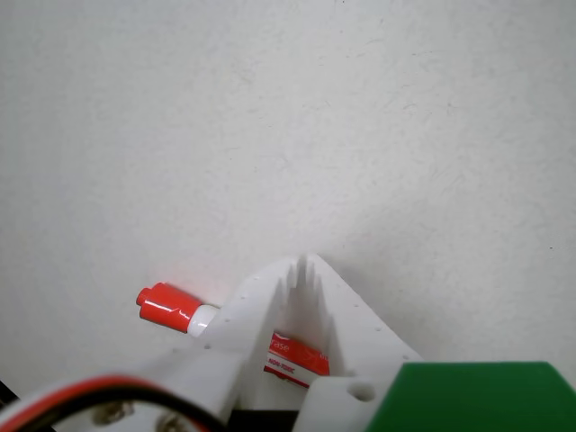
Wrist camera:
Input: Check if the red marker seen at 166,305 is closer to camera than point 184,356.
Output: no
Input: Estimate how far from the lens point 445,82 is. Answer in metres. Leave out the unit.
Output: 0.118
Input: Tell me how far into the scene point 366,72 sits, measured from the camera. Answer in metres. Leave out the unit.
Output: 0.122
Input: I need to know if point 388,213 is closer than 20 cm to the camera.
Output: yes
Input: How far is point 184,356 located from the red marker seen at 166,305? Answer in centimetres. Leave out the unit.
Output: 9.3
